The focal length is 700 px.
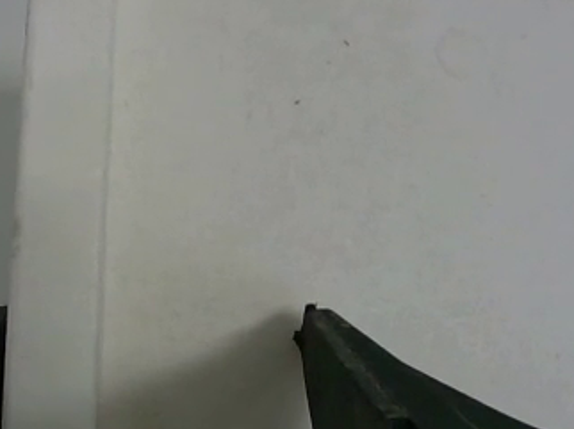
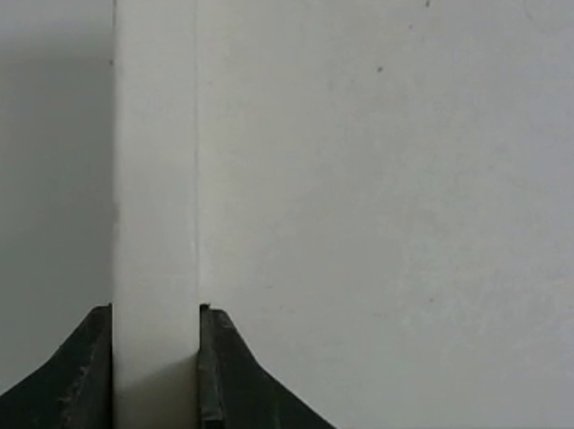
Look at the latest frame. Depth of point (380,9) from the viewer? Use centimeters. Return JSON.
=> {"result_cm": 15.9}
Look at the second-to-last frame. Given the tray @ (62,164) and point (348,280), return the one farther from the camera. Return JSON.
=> {"result": "point (348,280)"}
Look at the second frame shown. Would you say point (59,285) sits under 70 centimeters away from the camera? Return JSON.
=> {"result": true}
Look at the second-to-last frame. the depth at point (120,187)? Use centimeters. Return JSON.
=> {"result_cm": 14.1}
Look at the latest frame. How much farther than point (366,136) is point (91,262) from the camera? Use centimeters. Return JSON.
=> {"result_cm": 21.9}
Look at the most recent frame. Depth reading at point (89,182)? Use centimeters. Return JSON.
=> {"result_cm": 38.0}
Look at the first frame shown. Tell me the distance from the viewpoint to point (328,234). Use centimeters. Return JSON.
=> {"result_cm": 15.4}
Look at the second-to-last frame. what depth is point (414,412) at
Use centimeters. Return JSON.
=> {"result_cm": 8.9}
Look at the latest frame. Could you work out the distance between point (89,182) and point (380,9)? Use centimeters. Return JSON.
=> {"result_cm": 25.7}
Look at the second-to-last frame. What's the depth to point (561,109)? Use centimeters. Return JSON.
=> {"result_cm": 17.9}
